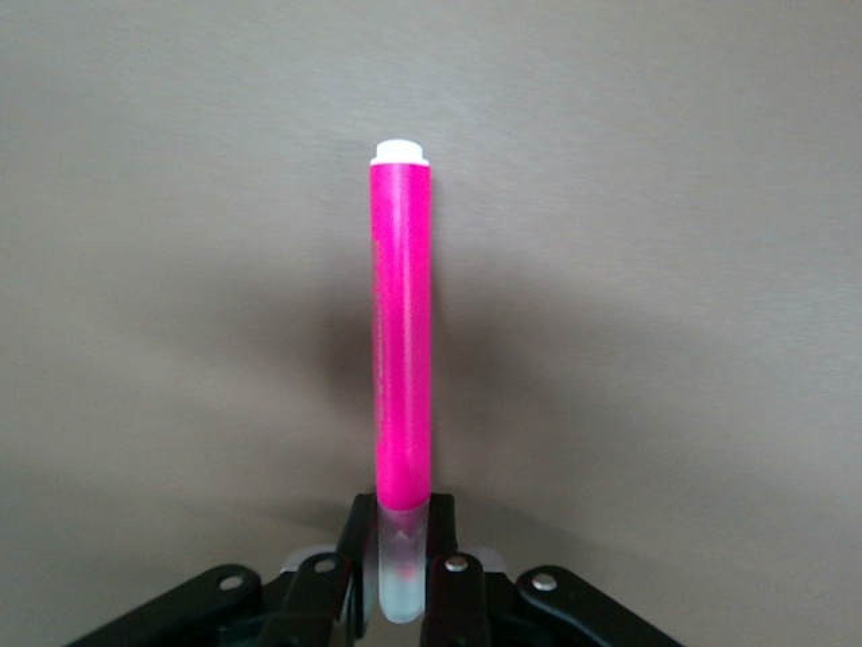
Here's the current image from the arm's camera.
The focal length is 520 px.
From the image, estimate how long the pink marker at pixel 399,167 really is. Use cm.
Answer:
I'd say 13.3 centimetres.
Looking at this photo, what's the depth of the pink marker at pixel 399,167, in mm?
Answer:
125 millimetres from the camera.
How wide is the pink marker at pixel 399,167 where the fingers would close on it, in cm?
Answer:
1.5 centimetres or so.
